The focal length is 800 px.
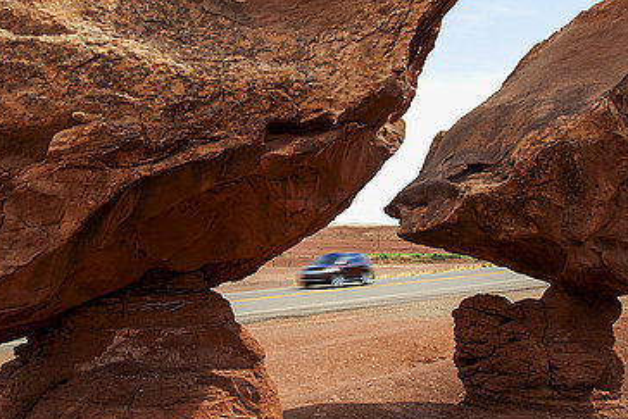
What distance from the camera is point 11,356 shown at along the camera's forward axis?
14.6 m

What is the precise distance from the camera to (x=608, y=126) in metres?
7.94

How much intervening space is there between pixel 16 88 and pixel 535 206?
5.35m

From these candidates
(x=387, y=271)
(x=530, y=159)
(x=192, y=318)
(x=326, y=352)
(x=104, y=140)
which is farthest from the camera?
(x=387, y=271)

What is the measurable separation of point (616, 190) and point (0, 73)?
5.95 m

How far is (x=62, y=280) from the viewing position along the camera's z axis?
5.83 m

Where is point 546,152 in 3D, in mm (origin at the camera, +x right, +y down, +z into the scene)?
(2372, -584, 8160)

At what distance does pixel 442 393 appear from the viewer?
10.8m

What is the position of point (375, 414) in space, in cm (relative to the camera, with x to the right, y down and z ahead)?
(73, 245, 959)

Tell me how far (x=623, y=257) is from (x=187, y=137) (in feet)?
16.4

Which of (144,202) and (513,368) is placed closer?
(144,202)

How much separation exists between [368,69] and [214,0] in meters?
1.40

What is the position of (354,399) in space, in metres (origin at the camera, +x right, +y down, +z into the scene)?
(0.53, 2.47, 10.46)

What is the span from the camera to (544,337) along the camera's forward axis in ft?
30.9

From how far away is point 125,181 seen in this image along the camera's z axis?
5.43 m

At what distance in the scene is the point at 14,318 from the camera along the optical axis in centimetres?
592

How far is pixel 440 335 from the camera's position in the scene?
51.0 feet

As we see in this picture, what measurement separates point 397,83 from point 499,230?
3.29 m

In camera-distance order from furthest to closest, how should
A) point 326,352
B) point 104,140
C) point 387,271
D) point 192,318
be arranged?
1. point 387,271
2. point 326,352
3. point 192,318
4. point 104,140

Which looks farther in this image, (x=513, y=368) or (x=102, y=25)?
(x=513, y=368)

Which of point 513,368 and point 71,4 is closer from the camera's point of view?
point 71,4

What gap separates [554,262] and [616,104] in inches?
77.0

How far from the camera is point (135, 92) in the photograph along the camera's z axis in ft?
18.0
